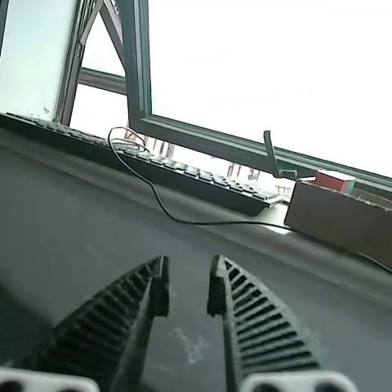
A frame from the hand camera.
Query: The dark keyboard at <166, 168> further away than the grey wall at <44, 220>? Answer yes or no.
Result: no
Query: Estimate how far from the lens the brown box at <362, 225> is.
Result: The photo places the brown box at <362, 225> at a depth of 13 inches.
Query: Compared to the spot at pixel <269, 314>, how much farther from the lens is the spot at pixel <200, 238>?
Result: Along the depth axis, the spot at pixel <200, 238> lies beyond the spot at pixel <269, 314> by 14 inches.
